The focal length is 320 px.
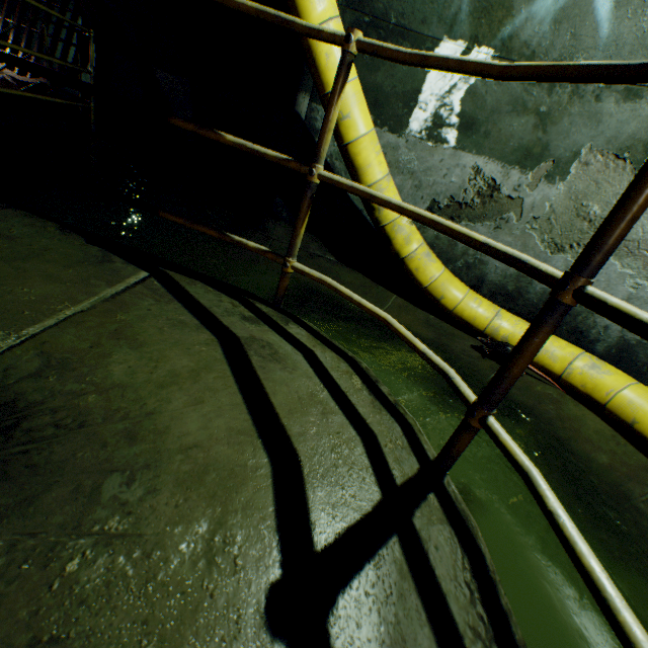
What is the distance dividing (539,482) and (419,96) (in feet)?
14.5

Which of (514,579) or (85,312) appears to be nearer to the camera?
(85,312)

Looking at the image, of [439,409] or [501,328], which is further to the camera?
[501,328]

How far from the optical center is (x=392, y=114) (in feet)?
13.3

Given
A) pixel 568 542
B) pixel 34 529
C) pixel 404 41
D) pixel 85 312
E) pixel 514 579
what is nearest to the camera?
pixel 34 529

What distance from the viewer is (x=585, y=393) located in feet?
10.8

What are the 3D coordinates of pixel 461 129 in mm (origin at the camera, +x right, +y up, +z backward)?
(1650, 2344, -3896)

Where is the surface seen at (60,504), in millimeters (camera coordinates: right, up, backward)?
(-570, -391, -700)

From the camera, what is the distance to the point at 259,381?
124 centimetres

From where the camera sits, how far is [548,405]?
3.41 meters

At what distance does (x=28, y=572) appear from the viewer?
1.95 feet

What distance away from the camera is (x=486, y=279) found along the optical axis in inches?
168

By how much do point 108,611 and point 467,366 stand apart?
12.6ft

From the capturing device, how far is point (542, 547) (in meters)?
2.21

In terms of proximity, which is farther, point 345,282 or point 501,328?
point 345,282

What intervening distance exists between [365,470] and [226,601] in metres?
0.52

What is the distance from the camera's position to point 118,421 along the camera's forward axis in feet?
2.99

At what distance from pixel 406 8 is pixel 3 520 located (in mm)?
5023

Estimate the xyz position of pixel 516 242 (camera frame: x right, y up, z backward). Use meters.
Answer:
(2.37, 1.00, -3.98)

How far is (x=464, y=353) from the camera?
396 centimetres

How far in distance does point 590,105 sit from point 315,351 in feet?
13.2

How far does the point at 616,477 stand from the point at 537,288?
209 cm

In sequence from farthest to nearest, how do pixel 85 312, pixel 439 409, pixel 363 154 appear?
pixel 363 154, pixel 439 409, pixel 85 312
